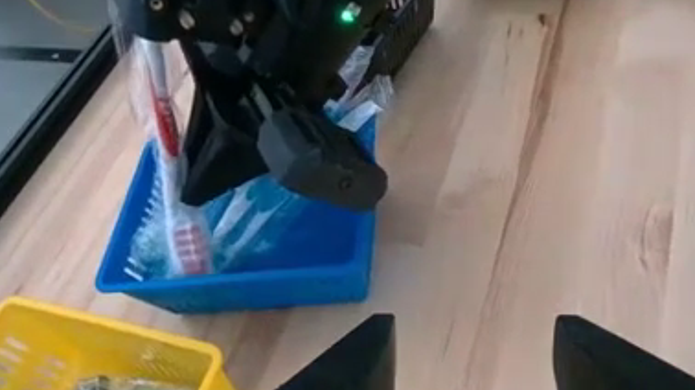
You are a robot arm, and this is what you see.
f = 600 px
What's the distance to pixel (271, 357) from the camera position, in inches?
About 13.6 inches.

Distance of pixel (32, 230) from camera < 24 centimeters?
No.

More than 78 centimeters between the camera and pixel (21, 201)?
No.

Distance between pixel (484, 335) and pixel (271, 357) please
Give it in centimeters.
About 12.3 centimeters.

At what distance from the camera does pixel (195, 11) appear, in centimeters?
About 26.5 centimeters.

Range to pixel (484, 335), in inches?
About 12.2 inches.

